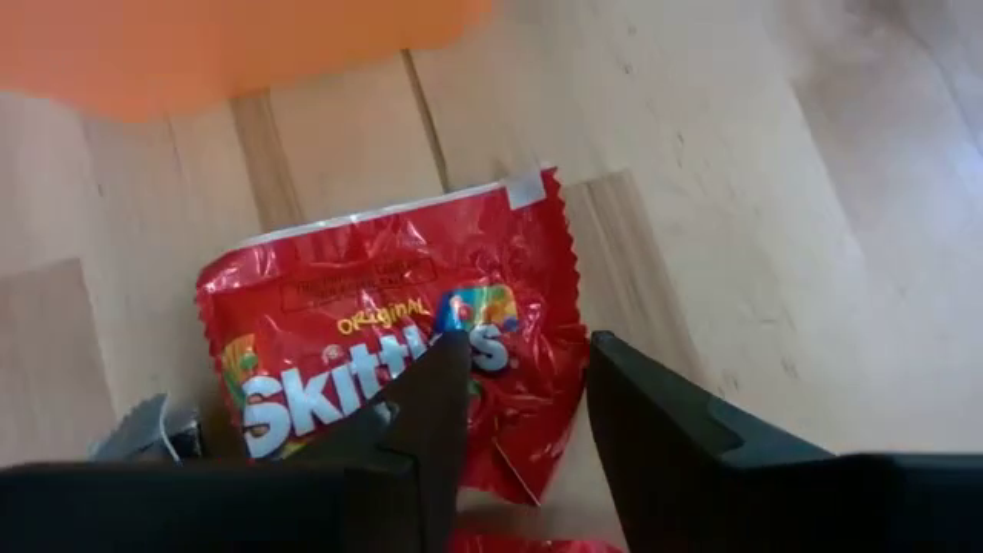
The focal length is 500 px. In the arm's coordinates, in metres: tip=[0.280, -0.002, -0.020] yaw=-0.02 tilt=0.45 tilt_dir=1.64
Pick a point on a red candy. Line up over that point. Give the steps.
Red candy: pixel (390, 346)
Going straight down, the gripper lands at: (539, 358)
Offset right in the image ≈ -0.027 m
Offset up in the image ≈ 0.003 m
Image right, in the arm's axes = (cos(yaw), sin(yaw)) = (cos(-0.02), sin(-0.02)) = (1.000, -0.020)
Image up, in the arm's axes = (-sin(yaw), cos(yaw)) = (0.020, 1.000)
Move = offset right × image right + offset up × image up = -0.027 × (1.000, -0.020) + 0.003 × (0.020, 1.000) = (-0.027, 0.004) m
New position = tip + move = (0.280, -0.002) + (-0.027, 0.004) = (0.253, 0.002) m
Length of the move = √((-0.027)² + 0.004²) = 0.027 m
Lined up already (within 0.02 m)? 0.027 ≥ 0.02, so no
